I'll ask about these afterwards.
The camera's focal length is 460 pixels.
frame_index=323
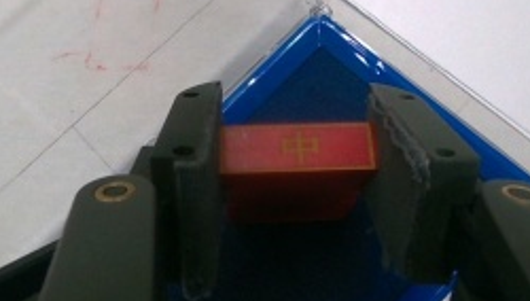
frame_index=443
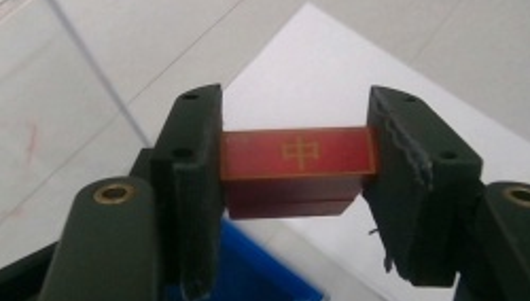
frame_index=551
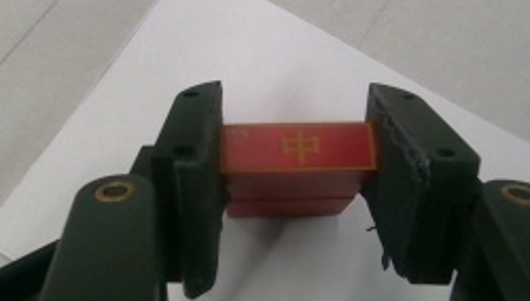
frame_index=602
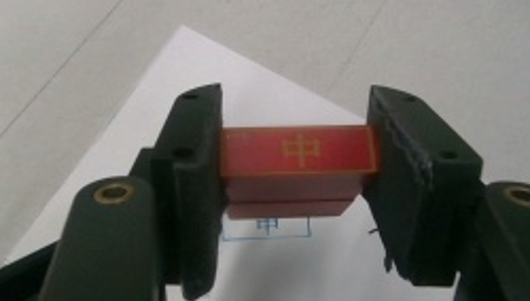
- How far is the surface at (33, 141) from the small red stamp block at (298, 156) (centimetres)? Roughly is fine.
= 11
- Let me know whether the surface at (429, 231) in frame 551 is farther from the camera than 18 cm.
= No.
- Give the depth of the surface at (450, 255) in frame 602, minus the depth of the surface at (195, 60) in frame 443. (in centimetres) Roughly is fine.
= -14
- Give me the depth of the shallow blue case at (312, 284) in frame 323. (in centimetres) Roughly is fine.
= 12
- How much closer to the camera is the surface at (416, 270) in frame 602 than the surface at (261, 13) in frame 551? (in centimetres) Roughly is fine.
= 6
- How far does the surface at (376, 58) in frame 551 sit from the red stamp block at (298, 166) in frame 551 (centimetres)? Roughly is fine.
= 6
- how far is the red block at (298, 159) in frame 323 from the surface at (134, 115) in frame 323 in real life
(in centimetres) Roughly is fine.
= 8
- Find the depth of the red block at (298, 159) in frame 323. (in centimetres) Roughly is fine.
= 10
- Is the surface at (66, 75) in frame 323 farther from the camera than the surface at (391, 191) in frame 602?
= Yes.
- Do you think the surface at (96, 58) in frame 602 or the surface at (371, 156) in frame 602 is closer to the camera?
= surface at (371, 156) in frame 602
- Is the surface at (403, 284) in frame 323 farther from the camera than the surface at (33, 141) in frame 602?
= No.
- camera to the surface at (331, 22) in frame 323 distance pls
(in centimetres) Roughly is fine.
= 14
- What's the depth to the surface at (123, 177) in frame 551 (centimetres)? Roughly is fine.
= 8
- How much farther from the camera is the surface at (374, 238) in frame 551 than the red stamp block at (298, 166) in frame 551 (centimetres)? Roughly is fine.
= 3
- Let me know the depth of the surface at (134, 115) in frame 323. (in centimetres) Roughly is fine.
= 16
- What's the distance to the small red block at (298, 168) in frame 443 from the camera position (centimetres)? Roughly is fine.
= 10
